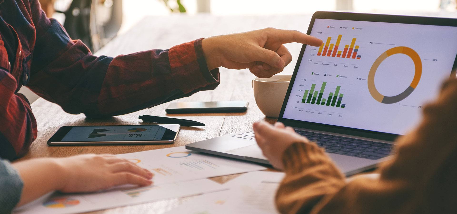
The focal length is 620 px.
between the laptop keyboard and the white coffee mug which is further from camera The white coffee mug.
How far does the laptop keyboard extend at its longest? 22.6 cm.
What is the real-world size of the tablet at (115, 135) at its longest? 20.7 cm.
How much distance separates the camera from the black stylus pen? 109.5 cm.
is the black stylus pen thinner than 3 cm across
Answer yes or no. Yes.
